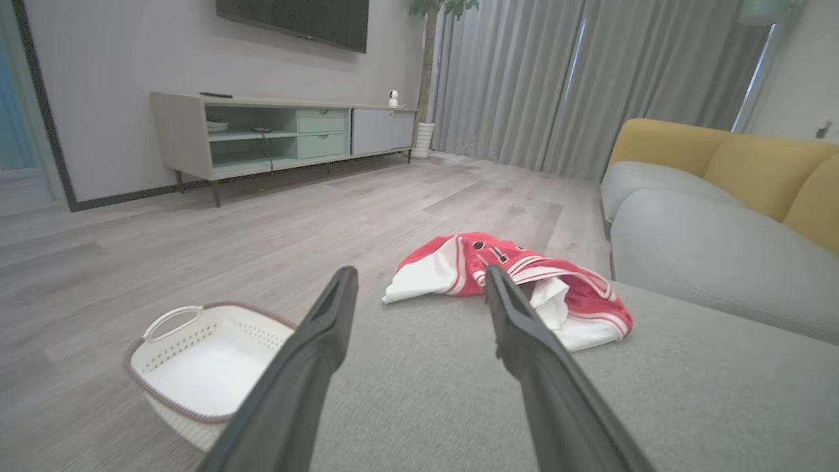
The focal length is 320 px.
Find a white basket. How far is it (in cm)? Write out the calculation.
Pixel: (196, 362)
Edges: (158, 413), (237, 303)
Span in the image = √((237 − 158)² + (413 − 303)²) = 135 px
Actual span ≈ 25.0 cm
Distance from the camera = focal length × actual span / span in the image = 320 × 25.0 / 135 = 59.3 cm
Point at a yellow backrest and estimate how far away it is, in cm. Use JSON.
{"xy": [761, 166], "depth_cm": 154.3}
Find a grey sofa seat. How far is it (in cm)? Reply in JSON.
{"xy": [703, 251], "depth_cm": 73.6}
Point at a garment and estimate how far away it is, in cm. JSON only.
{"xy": [578, 305], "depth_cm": 38.1}
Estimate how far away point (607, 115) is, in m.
3.230
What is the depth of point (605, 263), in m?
1.492
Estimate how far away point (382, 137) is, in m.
2.620
